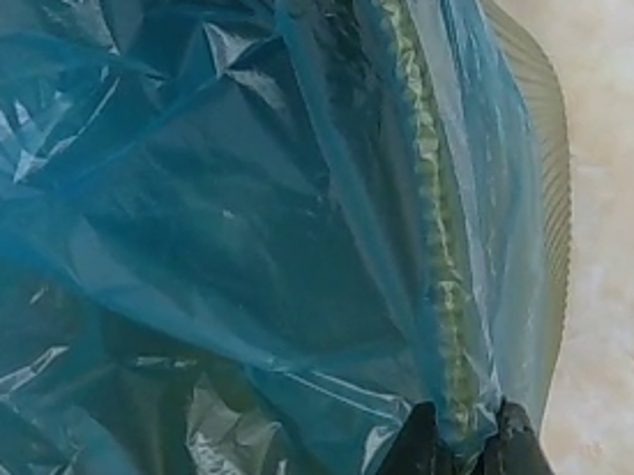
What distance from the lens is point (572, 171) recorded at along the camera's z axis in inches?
15.53

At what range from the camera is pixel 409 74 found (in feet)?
0.363

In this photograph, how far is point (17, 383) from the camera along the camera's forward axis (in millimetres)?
250

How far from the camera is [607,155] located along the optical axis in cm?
38.6

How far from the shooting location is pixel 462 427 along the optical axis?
0.369 ft

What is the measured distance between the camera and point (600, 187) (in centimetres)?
39.0

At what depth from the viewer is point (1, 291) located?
257 millimetres

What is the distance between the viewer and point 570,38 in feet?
1.260

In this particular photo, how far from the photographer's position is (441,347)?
10.8cm
